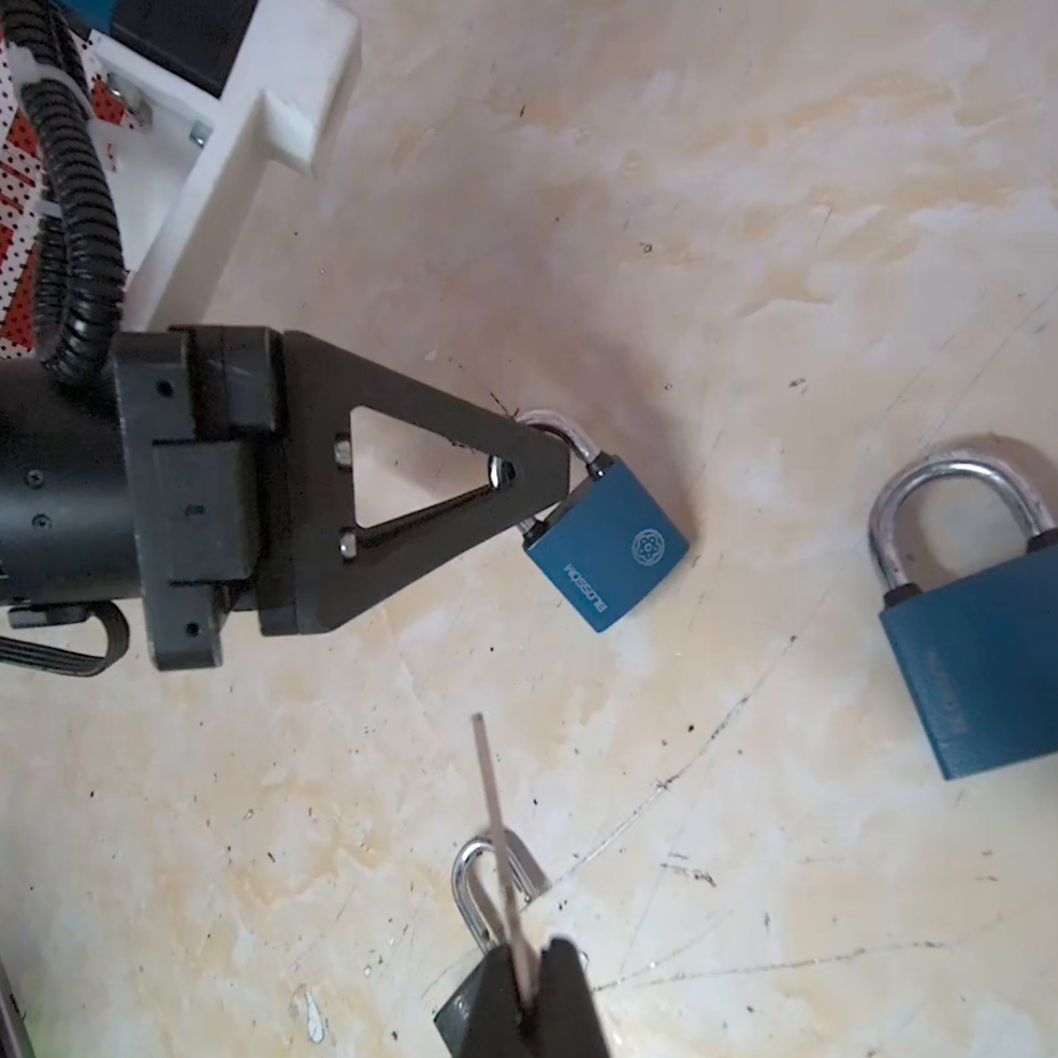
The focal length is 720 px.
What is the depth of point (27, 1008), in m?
0.388
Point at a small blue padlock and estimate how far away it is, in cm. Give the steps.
Location: (608, 541)
Edge pixels: (527, 554), (627, 469)
Apparent size = sqrt((627 - 527)**2 + (554 - 469)**2) = 131 px
True size ~ 3.7 cm
Depth = focal length * true size / apparent size = 720 * 3.7 / 131 = 20.3 cm
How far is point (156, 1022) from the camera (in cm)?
32.3
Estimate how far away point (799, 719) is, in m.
0.192
